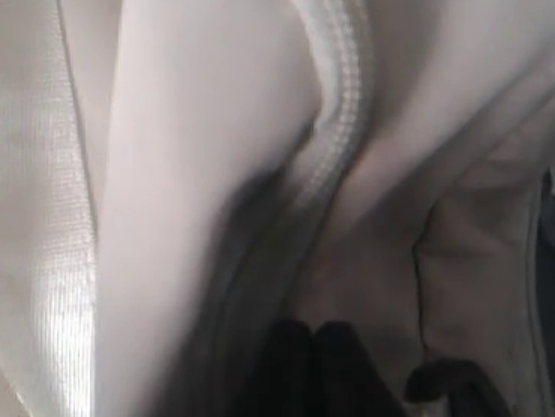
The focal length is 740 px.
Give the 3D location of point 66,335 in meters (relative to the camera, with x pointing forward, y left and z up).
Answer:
(0.171, 0.048, -0.029)

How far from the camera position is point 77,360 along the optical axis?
17.2 centimetres

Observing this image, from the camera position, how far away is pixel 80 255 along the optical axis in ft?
0.553

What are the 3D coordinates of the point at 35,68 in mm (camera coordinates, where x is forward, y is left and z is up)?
(163, 53, 31)

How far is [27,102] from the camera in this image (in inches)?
6.47

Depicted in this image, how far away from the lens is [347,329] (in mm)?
114

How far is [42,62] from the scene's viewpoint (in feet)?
0.535

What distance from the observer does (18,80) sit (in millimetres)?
163

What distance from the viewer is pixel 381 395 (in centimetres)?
9.3

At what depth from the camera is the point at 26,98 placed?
16.4 cm

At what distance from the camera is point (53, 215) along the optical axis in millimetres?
168
